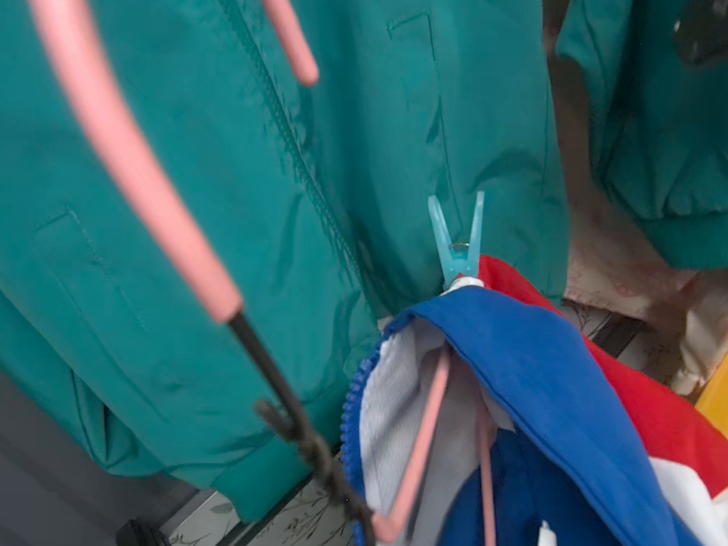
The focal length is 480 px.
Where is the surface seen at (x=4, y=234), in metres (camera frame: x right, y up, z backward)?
(-0.163, 0.015, -0.229)

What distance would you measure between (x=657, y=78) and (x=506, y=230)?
0.101 meters

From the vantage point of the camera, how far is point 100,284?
0.239m

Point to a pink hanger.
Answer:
(115,118)

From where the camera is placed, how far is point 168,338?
0.822 feet

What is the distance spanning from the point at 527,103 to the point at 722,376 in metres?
0.224

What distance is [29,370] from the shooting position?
280 mm

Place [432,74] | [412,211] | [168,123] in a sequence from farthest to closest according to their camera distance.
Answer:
[412,211], [432,74], [168,123]

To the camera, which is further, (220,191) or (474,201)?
(474,201)

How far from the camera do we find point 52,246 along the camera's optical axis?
23.2 cm

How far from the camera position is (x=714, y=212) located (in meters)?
0.258

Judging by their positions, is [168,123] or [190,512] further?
[190,512]

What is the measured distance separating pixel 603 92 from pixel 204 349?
244mm

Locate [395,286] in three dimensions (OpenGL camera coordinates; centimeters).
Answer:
(2.1, -0.9, -31.1)

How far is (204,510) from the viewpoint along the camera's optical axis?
0.498m

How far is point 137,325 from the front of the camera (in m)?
0.247

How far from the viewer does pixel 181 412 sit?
262 mm

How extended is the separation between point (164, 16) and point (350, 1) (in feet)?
0.266
